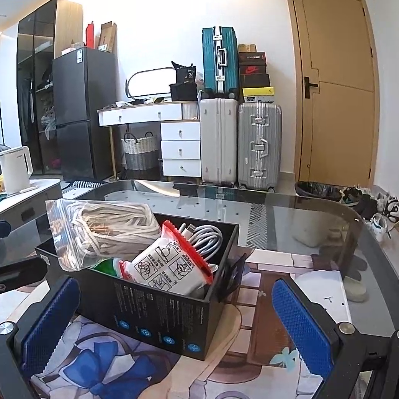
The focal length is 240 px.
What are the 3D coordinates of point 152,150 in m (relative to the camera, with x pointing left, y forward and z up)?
(0.431, 2.140, 0.459)

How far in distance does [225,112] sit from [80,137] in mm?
1441

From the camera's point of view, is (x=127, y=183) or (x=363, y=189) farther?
(x=363, y=189)

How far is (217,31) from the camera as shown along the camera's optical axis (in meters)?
1.563

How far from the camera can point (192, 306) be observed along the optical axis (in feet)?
0.471

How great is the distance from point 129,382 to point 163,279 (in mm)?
92

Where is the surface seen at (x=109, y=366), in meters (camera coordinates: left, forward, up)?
(0.072, 0.149, -0.139)

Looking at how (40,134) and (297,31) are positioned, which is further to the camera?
(40,134)

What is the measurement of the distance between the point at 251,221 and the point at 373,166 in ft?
7.672

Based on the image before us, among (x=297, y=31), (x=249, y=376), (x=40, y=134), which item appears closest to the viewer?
(x=249, y=376)

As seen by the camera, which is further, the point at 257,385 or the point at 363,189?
the point at 363,189

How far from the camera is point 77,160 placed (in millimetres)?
2222

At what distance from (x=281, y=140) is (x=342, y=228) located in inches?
57.02

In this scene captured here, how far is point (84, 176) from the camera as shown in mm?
2265

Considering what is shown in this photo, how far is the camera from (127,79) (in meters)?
2.252

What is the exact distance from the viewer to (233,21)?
5.975ft

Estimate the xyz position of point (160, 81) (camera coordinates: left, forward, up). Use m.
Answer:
(0.371, 2.157, 1.206)

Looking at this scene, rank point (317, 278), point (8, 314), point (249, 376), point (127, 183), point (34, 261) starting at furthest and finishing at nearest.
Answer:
point (127, 183), point (317, 278), point (8, 314), point (249, 376), point (34, 261)

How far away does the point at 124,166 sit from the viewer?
2.410m

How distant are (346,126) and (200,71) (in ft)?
4.911

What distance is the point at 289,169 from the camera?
7.408ft

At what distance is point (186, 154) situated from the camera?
1.972m

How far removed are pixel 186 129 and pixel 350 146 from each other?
5.371ft
